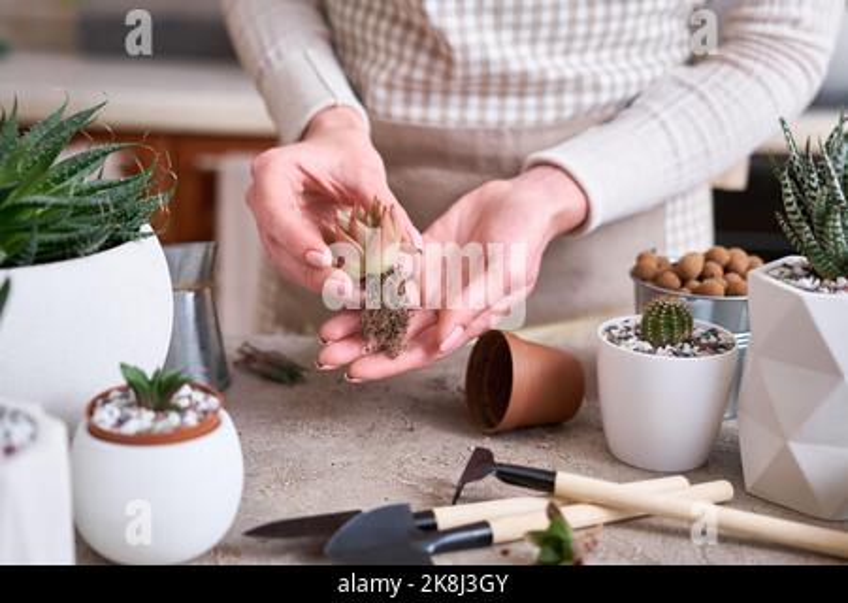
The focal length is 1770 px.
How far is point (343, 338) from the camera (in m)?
1.078
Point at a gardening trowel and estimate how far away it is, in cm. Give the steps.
Pixel: (434, 513)
Endpoints: (245, 532), (686, 483)
Span in the image = sqrt((686 - 245)**2 + (532 - 483)**2) = 444 px
True span ~ 22.4 cm
Depth = focal length * true span / span in the image = 1770 * 22.4 / 444 = 89.3 cm
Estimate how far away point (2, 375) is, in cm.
88.3
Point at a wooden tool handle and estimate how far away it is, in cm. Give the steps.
Pixel: (532, 504)
Endpoints: (436, 519), (688, 481)
Span in the image = sqrt((688 - 436)**2 + (519 - 481)**2) = 255 px
True span ~ 13.0 cm
Depth = focal length * true span / span in the image = 1770 * 13.0 / 255 = 90.2 cm
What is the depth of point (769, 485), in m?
0.962
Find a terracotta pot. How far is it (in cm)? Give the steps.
Pixel: (155, 438)
Endpoints: (87, 426), (219, 421)
Span in the image = sqrt((219 - 87)**2 + (426 - 421)**2) = 132 px
True span ~ 6.4 cm
Depth = focal length * true span / span in the image = 1770 * 6.4 / 132 = 85.8 cm
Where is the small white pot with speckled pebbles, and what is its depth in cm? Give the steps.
Pixel: (155, 477)
Endpoints: (95, 549), (221, 398)
Span in the image = sqrt((221 - 95)**2 + (549 - 398)**2) = 197 px
True span ~ 9.5 cm
Depth = focal length * true span / span in the image = 1770 * 9.5 / 197 = 85.4 cm
